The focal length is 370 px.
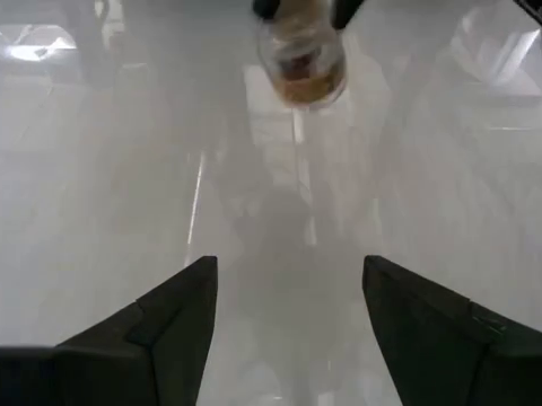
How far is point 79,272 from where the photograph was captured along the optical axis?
18.2 cm

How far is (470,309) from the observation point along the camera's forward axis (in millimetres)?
72

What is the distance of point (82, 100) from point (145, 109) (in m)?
0.049

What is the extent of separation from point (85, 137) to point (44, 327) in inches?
5.29

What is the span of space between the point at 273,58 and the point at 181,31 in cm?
22.8

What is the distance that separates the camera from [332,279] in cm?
19.1

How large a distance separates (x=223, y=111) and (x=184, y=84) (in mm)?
47

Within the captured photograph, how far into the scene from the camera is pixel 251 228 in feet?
0.682

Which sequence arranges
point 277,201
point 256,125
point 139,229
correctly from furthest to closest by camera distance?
point 256,125 → point 277,201 → point 139,229

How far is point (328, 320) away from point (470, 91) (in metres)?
0.248

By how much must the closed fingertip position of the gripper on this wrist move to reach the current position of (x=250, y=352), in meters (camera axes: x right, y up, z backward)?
(-0.016, -0.047, -0.055)

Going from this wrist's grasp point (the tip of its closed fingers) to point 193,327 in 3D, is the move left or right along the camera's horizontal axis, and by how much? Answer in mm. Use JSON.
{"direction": "left", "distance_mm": 23}

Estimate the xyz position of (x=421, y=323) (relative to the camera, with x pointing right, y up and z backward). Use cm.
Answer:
(3.1, -2.5, -7.6)

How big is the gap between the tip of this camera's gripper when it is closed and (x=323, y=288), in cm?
8.4

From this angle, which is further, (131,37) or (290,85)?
(131,37)

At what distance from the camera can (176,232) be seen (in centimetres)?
20.3

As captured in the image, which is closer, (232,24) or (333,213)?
(333,213)

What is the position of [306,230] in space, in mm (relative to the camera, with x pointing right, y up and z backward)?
(20, -16, -210)

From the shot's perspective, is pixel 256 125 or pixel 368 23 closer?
pixel 256 125

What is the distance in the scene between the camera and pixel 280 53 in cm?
16.1

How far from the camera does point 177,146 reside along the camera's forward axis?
247 millimetres

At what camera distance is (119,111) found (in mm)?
267

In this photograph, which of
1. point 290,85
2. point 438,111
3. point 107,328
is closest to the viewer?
point 107,328

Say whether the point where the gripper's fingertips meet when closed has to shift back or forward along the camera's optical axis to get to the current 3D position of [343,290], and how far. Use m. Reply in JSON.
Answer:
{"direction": "forward", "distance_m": 0.078}

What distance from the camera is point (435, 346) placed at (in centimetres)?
7.1

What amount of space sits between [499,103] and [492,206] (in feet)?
0.401

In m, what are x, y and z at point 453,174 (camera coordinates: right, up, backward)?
(0.122, 0.019, -0.248)
